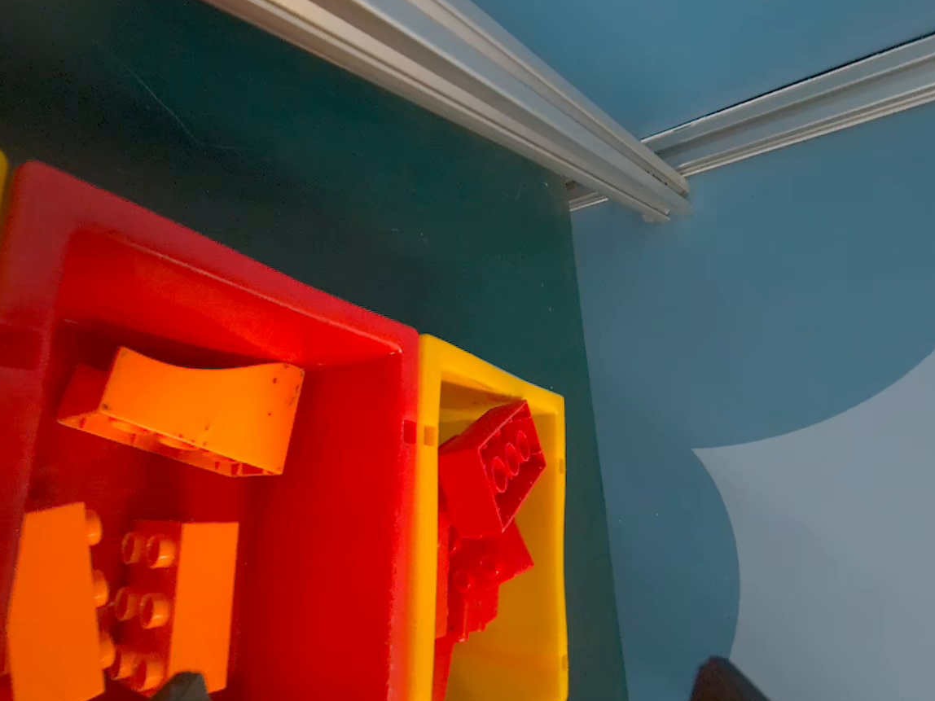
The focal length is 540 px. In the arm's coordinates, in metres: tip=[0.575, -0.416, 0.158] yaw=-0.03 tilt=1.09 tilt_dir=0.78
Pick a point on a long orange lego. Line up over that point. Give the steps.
Long orange lego: at (176, 598)
Where the gripper would land: (143, 626)
Offset right in the picture: about 0.006 m
Offset up in the picture: about 0.007 m
Picture right, in the arm's axes = (cos(yaw), sin(yaw)) = (cos(-0.03), sin(-0.03)) = (1.000, -0.030)
Picture up, in the arm's axes = (-sin(yaw), cos(yaw)) = (0.030, 1.000)
Move = offset right * picture right + offset up * picture up = 0.006 * (1.000, -0.030) + 0.007 * (0.030, 1.000) = (0.006, 0.007) m
New position = tip + move = (0.575, -0.416) + (0.006, 0.007) = (0.581, -0.409) m
Length of the move = sqrt(0.006^2 + 0.007^2) = 0.009 m
Lined up before the move (within 0.02 m)? 0.009 < 0.02, so yes
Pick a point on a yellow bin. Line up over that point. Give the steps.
Yellow bin: at (507, 690)
Where the gripper would land: (143, 626)
Offset right in the picture: about 0.170 m
Offset up in the picture: about -0.050 m
Picture right, in the arm's axes = (cos(yaw), sin(yaw)) = (cos(-0.03), sin(-0.03)) = (1.000, -0.030)
Picture up, in the arm's axes = (-sin(yaw), cos(yaw)) = (0.030, 1.000)
Move = offset right * picture right + offset up * picture up = 0.170 * (1.000, -0.030) + (-0.050) * (0.030, 1.000) = (0.169, -0.055) m
New position = tip + move = (0.575, -0.416) + (0.169, -0.055) = (0.744, -0.471) m
Length of the move = sqrt(0.169^2 + (-0.055)^2) = 0.178 m
Lined up before the move (within 0.02 m)? 0.178 >= 0.02, so no
